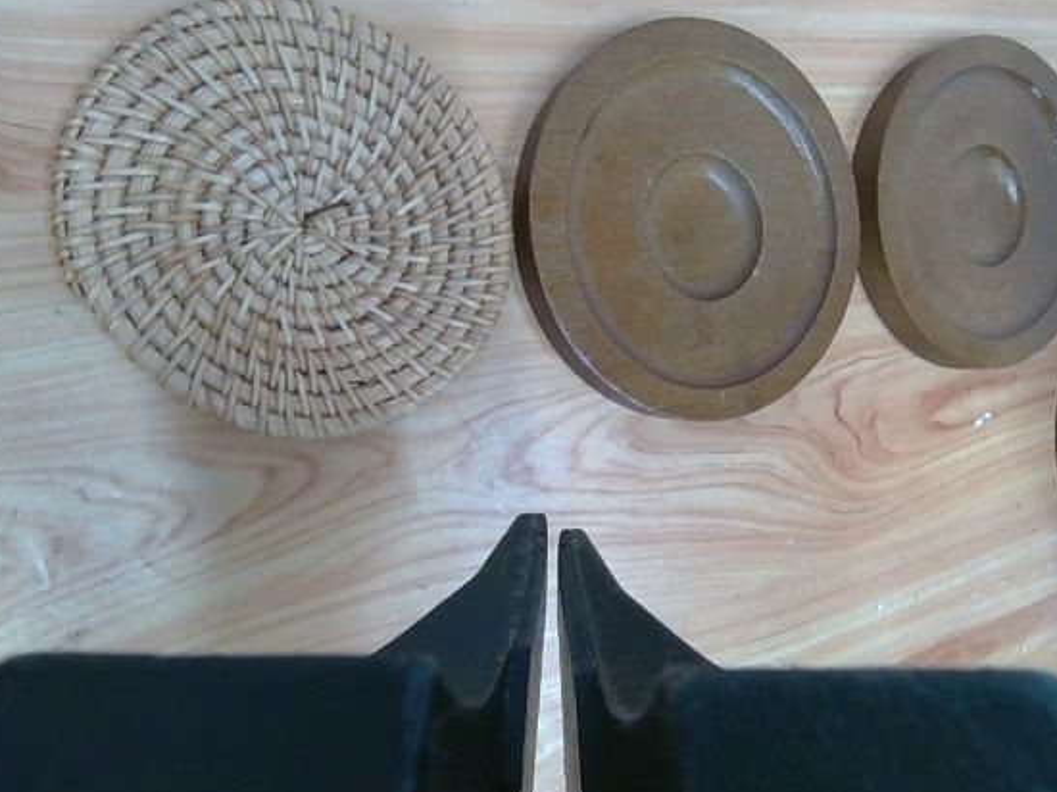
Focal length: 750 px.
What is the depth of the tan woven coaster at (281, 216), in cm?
17.4
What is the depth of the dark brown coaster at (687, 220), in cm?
20.1
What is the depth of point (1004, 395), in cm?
27.8
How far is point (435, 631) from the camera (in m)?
0.088
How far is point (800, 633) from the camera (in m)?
0.249
